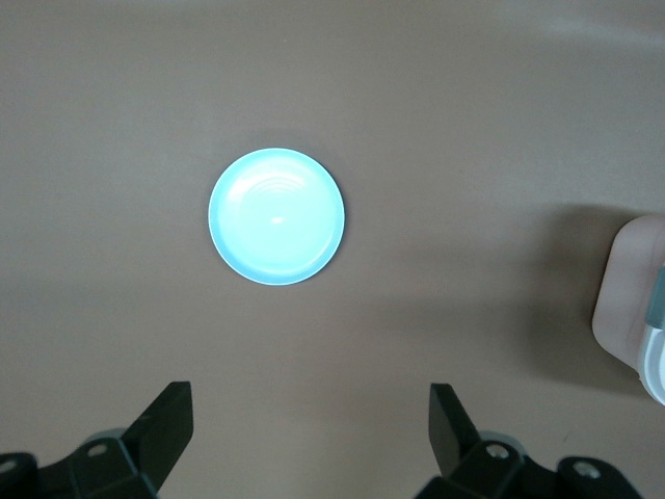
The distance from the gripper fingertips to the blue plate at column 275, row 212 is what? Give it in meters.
0.416 m
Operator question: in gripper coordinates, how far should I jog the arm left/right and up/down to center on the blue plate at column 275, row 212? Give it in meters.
0.073 m left; 0.084 m up
